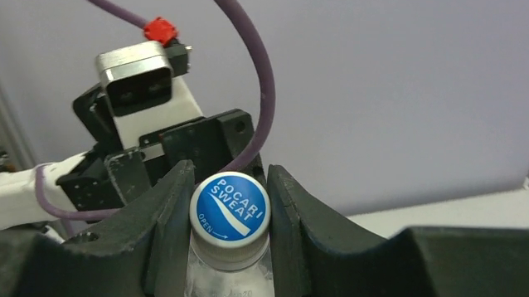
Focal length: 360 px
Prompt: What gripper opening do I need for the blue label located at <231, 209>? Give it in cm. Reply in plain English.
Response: Width-wise, the blue label located at <231, 209> comes in at 2.4 centimeters.

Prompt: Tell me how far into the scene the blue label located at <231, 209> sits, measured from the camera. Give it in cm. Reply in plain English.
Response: From where the picture was taken, the blue label located at <231, 209> is about 12.6 centimeters away.

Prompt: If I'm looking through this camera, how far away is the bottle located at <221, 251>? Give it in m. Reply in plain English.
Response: The bottle located at <221, 251> lies at roughly 0.123 meters from the camera.

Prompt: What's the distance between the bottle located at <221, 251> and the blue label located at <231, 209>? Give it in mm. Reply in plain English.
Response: The actual distance between the bottle located at <221, 251> and the blue label located at <231, 209> is close to 15 millimeters.

